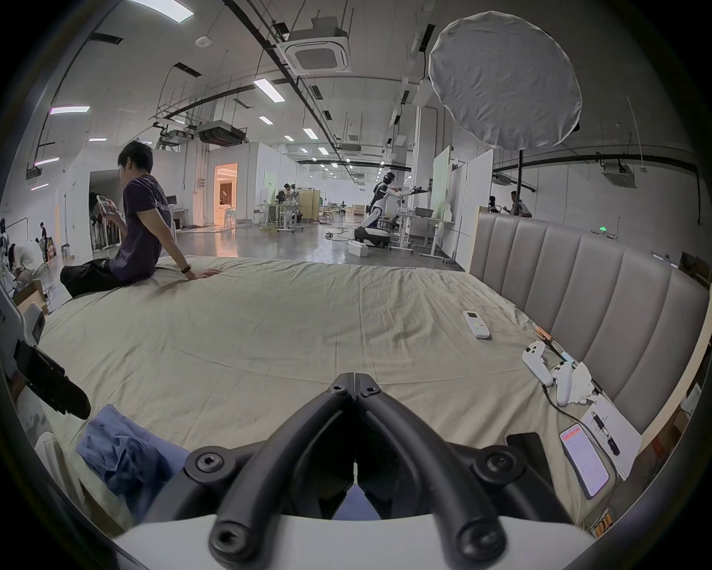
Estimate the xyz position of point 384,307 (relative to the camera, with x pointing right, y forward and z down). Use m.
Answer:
(0.087, 0.637, 0.066)

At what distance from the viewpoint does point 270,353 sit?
0.39 metres

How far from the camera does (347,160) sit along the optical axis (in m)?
6.41

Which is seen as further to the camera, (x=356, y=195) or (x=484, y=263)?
(x=356, y=195)

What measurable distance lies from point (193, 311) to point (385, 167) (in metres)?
7.18

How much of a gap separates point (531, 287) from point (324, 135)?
7.87 meters

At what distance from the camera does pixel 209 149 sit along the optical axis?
207.63 inches

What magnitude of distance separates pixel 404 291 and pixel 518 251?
1.604ft

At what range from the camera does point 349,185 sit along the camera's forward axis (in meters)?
6.44

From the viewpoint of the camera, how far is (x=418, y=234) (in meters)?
5.32

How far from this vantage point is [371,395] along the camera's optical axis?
0.08 metres

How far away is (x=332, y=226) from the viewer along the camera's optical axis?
6.23 meters

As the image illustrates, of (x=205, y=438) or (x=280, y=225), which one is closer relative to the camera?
(x=205, y=438)

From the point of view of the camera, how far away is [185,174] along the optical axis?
493.2cm

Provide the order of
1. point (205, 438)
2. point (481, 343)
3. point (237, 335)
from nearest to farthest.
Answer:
1. point (205, 438)
2. point (237, 335)
3. point (481, 343)

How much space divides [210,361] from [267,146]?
25.880 ft

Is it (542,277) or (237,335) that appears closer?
(237,335)

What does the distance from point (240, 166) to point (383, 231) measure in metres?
5.53

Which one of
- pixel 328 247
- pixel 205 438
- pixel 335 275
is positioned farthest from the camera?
pixel 328 247

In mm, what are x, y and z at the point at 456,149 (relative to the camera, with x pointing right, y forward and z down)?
(3052, 5100, -4135)

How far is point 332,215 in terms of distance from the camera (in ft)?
21.32

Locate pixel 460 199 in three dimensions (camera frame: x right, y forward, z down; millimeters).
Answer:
(1816, 3185, -1492)

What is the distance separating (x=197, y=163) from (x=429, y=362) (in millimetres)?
8396
